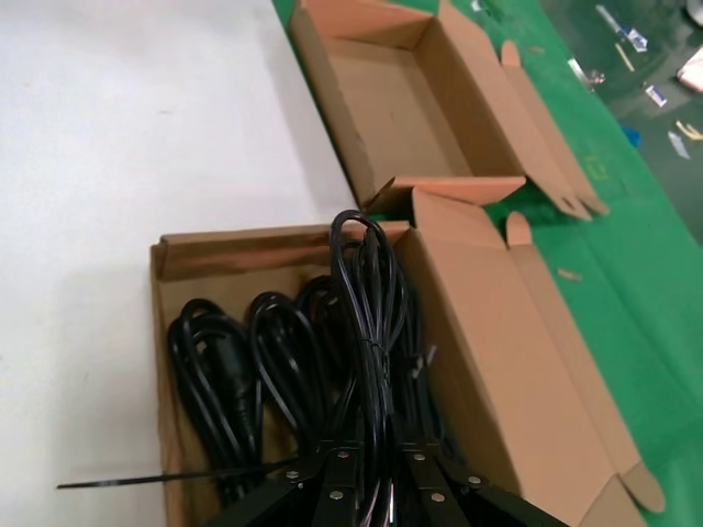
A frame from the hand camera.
**Question:** Next: pixel <597, 352> or pixel <26, 494>, which is closer to the camera?
**Answer:** Pixel <26, 494> is closer.

**Question:** Estimate, in the real 3D scene, the distance from pixel <684, 407> to pixel <648, 231>.
**Answer:** I'd say 26.3 centimeters.

**Question:** Estimate depth: pixel <598, 499>.
**Answer:** About 35.6 centimeters from the camera.

**Question:** Is pixel <54, 20> farther from the camera than pixel <684, 407>? (Y/N)
**Answer:** N

**Question:** What's the z-distance of pixel <648, 231> from the camera?
**Answer:** The depth is 62.1 centimeters.

**Question:** Compute the norm of the vector from pixel <26, 494> to pixel <597, 352>.
**Answer:** Approximately 48.3 centimeters.

**Question:** I need the actual distance from pixel <598, 499> to pixel <305, 108>, not the on-screen one.
**Answer:** I'd say 43.4 centimeters.

**Question:** Checking: how far is pixel <305, 108> from my camera right now?
**Answer:** Roughly 41.8 centimeters from the viewpoint.

